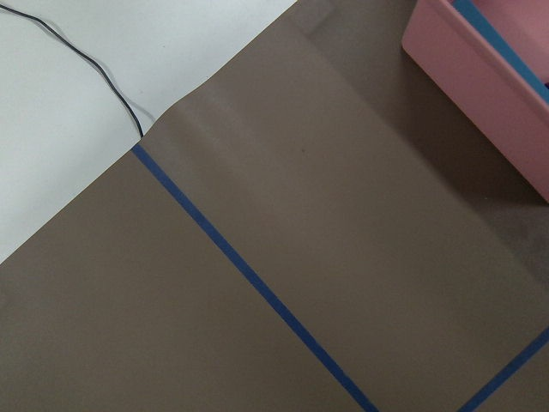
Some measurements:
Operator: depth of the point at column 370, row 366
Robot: about 37.8 cm
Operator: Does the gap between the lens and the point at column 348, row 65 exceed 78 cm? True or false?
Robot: false
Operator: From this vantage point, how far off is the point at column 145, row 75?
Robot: about 50.4 cm
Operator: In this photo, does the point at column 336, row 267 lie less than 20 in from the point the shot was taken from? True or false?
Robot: true
